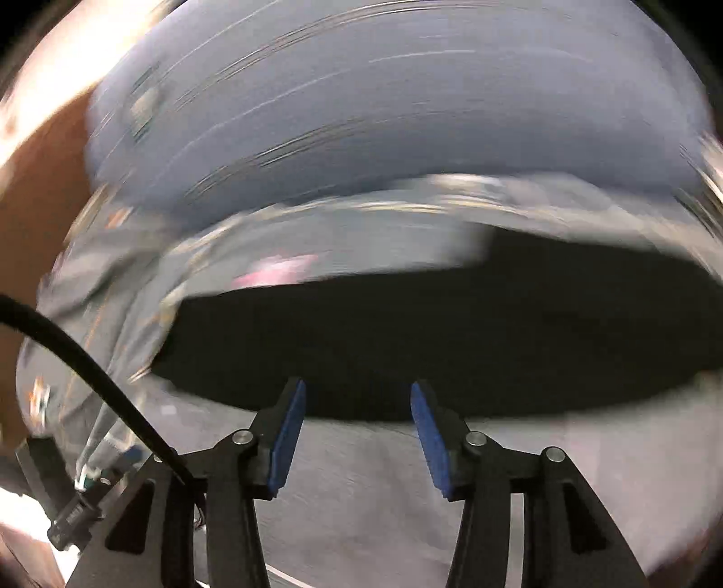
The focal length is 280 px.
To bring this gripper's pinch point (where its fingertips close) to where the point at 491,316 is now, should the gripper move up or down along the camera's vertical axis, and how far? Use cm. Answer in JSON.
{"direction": "up", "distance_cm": 3.3}

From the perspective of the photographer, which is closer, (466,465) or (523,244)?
(466,465)

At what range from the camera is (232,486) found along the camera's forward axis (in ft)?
0.184

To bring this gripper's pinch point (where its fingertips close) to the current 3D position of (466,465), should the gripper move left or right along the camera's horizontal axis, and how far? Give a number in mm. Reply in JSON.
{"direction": "right", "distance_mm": 31}

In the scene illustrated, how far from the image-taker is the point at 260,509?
15.6 cm

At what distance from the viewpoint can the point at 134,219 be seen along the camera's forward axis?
38.4cm

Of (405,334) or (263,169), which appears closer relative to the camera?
(405,334)

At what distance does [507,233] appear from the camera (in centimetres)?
21.7

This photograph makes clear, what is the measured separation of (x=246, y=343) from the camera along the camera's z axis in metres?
0.217

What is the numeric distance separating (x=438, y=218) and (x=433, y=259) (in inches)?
2.41

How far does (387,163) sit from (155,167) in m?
0.433

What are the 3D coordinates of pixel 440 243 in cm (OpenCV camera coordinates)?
(7.4, -6.1, 23.4)

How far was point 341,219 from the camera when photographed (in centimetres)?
29.9

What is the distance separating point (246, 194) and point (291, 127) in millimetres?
140

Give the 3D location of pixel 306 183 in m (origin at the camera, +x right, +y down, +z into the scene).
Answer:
(-0.077, -0.194, 0.386)

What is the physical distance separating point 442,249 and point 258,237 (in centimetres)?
22.6

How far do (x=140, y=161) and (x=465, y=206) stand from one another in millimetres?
586

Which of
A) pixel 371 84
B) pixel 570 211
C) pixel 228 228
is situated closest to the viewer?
pixel 570 211

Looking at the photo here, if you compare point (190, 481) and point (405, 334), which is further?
point (405, 334)

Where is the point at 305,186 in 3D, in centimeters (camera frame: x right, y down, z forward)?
(-8.0, -19.2, 39.0)

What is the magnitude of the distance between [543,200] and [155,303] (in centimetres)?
51.3

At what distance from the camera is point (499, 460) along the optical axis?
0.064 metres

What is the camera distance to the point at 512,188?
273mm

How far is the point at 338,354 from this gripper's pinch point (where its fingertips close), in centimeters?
6.3

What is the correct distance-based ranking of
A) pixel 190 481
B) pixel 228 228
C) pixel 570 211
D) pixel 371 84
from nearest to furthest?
1. pixel 190 481
2. pixel 570 211
3. pixel 371 84
4. pixel 228 228

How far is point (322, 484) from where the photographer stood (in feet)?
0.514

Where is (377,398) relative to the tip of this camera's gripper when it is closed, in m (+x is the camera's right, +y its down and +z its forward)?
(0.012, 0.019, 0.044)
